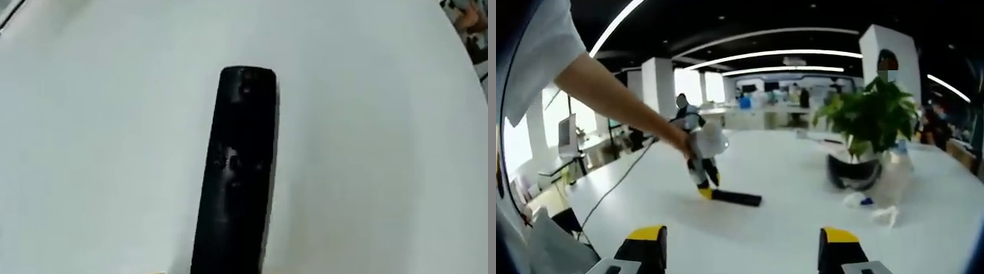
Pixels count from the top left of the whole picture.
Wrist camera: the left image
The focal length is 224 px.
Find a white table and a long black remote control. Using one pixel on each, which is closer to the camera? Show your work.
White table: at (77, 157), depth ≈ 16.1 cm
Long black remote control: at (233, 184), depth ≈ 12.0 cm
Compare the depths: 12.0 < 16.1
Closer to the camera: long black remote control
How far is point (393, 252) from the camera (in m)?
0.115
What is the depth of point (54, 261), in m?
0.145
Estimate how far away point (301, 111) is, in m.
0.145
